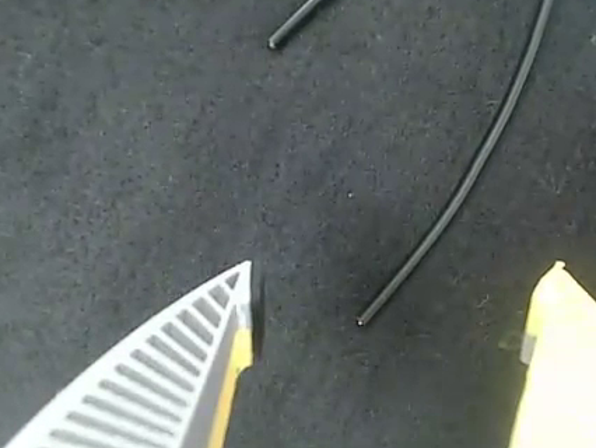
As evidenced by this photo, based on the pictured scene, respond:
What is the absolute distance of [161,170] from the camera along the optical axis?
0.161 m

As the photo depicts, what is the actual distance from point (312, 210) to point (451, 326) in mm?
49

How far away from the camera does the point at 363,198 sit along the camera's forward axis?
167 millimetres

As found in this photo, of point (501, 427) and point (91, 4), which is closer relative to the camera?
point (91, 4)

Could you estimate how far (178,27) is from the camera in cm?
15.8

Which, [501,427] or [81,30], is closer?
[81,30]

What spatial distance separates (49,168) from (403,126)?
0.298 ft

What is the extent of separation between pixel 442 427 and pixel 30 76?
14.1 centimetres

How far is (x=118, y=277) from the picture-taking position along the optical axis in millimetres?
163

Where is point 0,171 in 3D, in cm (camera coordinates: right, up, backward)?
(-7.4, 1.3, -15.8)

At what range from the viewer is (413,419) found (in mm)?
175

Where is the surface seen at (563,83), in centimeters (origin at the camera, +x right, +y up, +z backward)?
(7.0, 3.7, -16.9)

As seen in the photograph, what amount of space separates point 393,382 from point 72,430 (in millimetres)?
104

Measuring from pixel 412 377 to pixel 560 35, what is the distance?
0.099 meters

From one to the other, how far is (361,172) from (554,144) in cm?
5.3

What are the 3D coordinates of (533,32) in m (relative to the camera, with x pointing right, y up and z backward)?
(0.062, 0.050, -0.166)

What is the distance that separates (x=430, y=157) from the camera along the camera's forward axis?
16.7cm

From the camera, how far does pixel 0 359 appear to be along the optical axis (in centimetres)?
16.3

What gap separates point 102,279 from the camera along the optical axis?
0.163m

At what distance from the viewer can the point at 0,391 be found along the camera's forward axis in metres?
0.164
